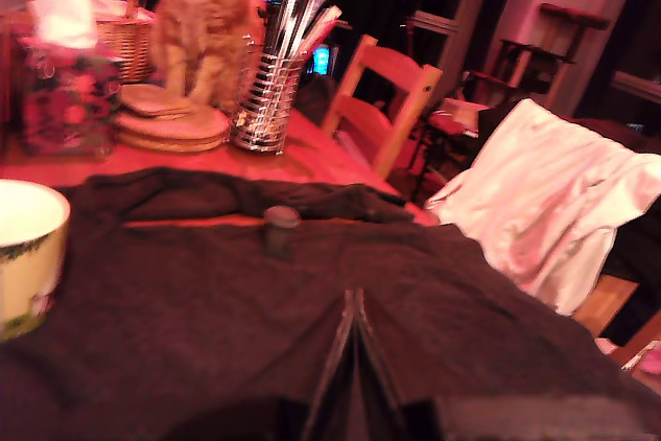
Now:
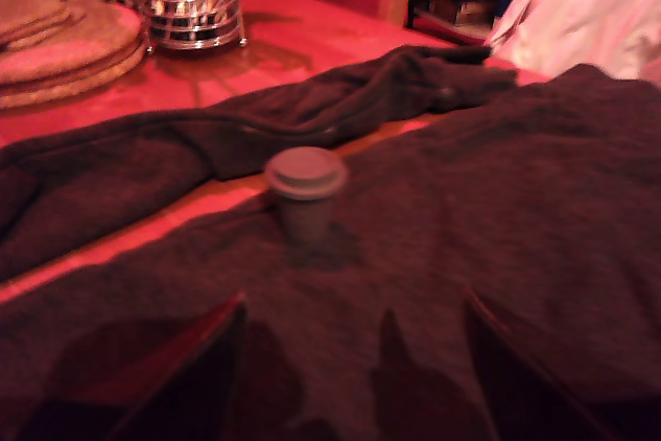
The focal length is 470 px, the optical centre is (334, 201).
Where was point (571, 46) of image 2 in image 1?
[476, 218]
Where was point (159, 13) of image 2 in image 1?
[240, 124]
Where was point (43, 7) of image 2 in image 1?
[180, 102]
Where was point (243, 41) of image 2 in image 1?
[280, 152]
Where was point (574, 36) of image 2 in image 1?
[478, 212]
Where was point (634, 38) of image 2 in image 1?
[509, 224]
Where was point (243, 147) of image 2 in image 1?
[259, 202]
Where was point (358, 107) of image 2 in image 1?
[320, 202]
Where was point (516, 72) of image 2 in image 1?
[414, 216]
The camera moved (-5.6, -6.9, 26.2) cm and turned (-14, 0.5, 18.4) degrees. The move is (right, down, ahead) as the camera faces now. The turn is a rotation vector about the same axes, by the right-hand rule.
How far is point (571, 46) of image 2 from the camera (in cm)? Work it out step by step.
Match in image 1: (476, 218)
Lens distortion: small
Without the rotation = (476, 218) rotated by (14, -0.5, -18.4) degrees = (456, 57)
Shift in x = 456 - 571 = -115 px
Pixels from centre = 456 - 334 = 122 px
Depth = (focal length * move right - pixels from centre * move ahead) / shift = (470 * (-5.6) - 122 * 26.2) / (-115) = (-2632 - 3196.4) / (-115) = -5828.4 / (-115) = 50.7 cm
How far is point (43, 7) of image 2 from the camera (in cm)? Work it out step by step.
Match in image 1: (180, 102)
Lens distortion: small
Without the rotation = (180, 102) rotated by (14, -0.5, -18.4) degrees = (120, 36)
Shift in x = 120 - 43 = 77 px
Pixels from centre = 120 - 334 = -214 px
Depth = (focal length * move right - pixels from centre * move ahead) / shift = (470 * (-5.6) - (-214) * 26.2) / 77 = (-2632 - (-5606.8)) / 77 = 2974.8 / 77 = 38.6 cm
